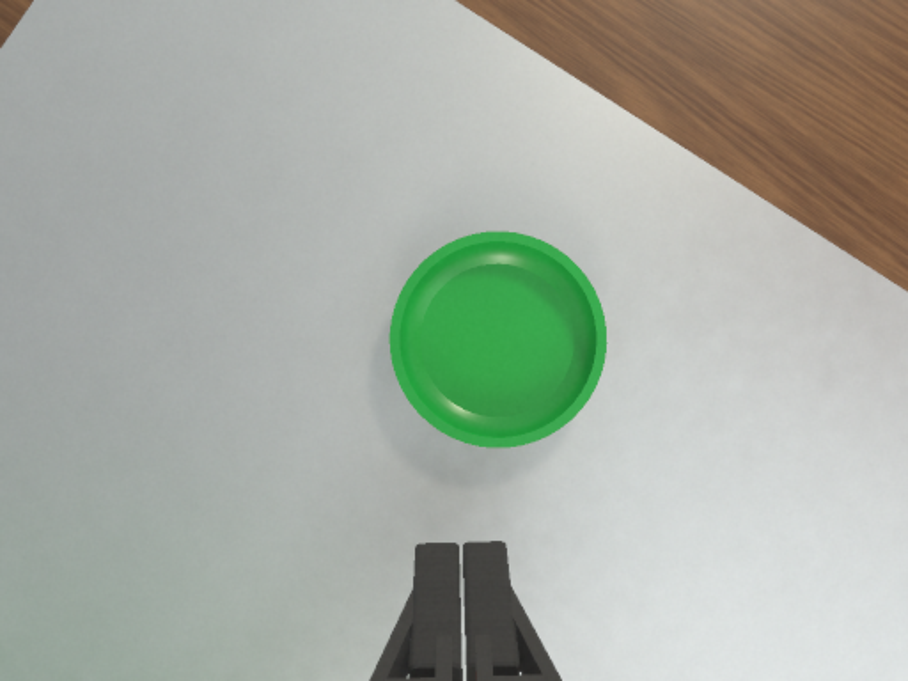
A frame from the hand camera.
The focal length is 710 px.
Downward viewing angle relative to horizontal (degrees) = 87
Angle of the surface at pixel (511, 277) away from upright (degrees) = 90
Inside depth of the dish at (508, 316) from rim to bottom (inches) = 0.3
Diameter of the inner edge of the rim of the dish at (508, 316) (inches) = 2.4
